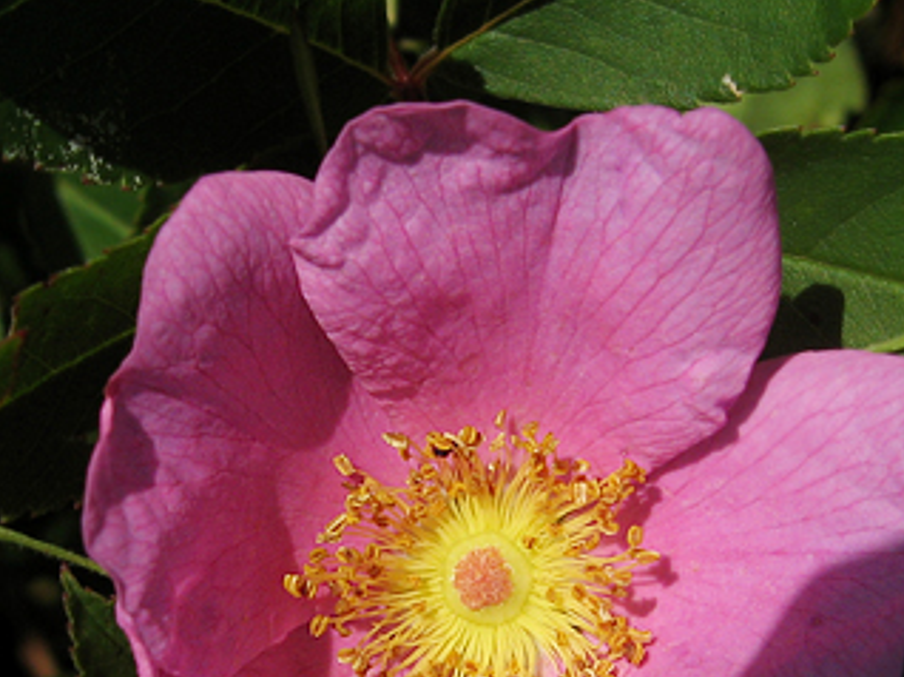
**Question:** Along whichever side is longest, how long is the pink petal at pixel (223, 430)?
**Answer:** 1.1 inches

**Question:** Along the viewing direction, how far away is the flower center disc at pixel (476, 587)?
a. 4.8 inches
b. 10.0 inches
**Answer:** a.

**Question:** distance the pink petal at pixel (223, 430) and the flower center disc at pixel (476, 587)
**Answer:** 0.9 inches

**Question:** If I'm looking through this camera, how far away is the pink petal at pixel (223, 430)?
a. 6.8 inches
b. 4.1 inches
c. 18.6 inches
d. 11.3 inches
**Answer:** b.

